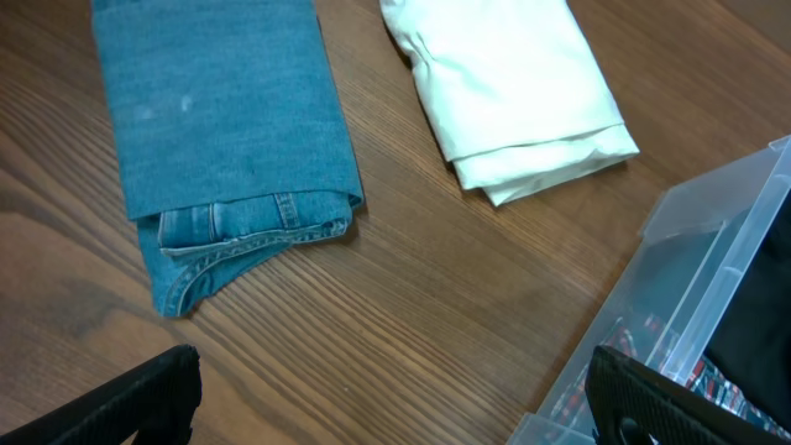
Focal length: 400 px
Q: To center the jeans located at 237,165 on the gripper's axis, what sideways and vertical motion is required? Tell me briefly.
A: It's 0.118m left and 0.021m down in the gripper's frame.
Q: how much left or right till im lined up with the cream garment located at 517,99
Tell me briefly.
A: About 0.106m right.
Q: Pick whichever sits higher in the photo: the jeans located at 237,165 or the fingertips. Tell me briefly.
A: The jeans located at 237,165 is higher in the photo.
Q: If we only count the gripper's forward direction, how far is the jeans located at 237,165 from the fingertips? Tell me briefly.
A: About 0.218m.
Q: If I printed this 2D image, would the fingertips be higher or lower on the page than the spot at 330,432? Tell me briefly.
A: In the 2D image, the fingertips appear higher than the spot at 330,432.
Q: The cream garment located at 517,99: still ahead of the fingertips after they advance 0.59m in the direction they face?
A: no
